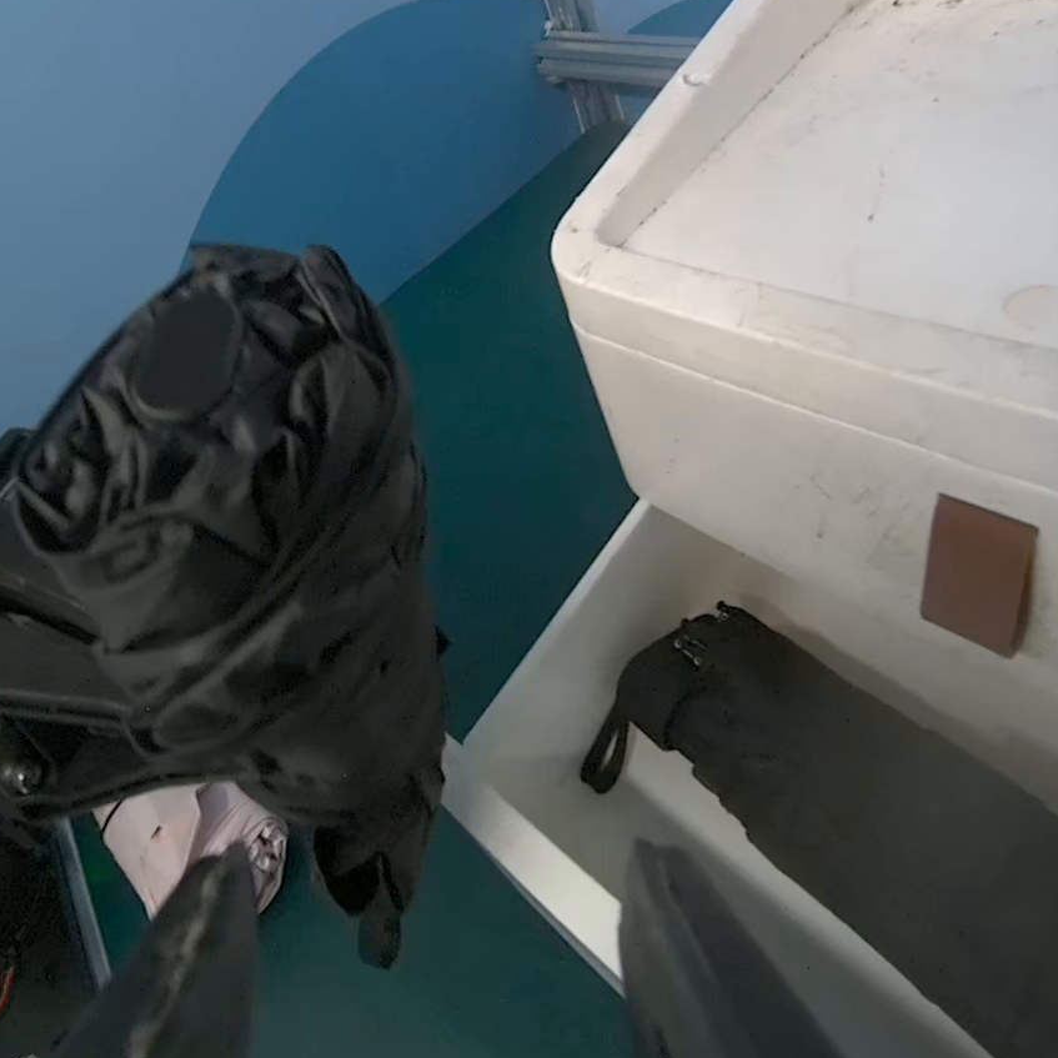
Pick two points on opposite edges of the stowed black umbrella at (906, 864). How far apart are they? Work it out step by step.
True size ≈ 5.6 cm
Edges: (858, 933), (978, 761)
Size in the image = √((978 - 858)² + (933 - 761)²) = 210 px
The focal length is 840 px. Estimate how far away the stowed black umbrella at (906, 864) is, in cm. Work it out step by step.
Distance = focal length · true size / size in the image = 840 · 5.6 / 210 = 22.4 cm
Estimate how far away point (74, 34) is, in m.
0.635
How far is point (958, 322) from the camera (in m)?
0.197
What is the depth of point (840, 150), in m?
0.257
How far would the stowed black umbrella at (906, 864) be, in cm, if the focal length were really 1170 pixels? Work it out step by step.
Distance = focal length · true size / size in the image = 1170 · 5.6 / 210 = 31.2 cm
